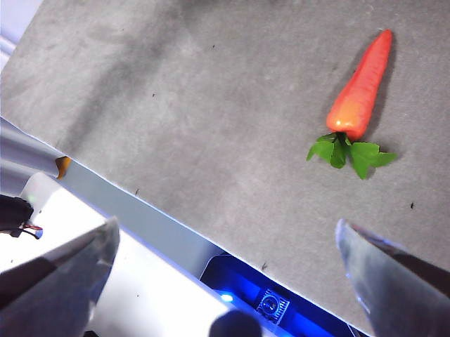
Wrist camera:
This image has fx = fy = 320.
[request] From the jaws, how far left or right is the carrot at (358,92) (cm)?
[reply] right 13.8 centimeters
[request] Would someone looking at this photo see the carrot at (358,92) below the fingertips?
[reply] no
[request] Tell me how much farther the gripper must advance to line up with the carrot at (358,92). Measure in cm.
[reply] 23.2 centimeters
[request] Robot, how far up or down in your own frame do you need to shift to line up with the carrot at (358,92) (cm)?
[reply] up 2.4 centimeters
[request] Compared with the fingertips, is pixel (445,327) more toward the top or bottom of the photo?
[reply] bottom
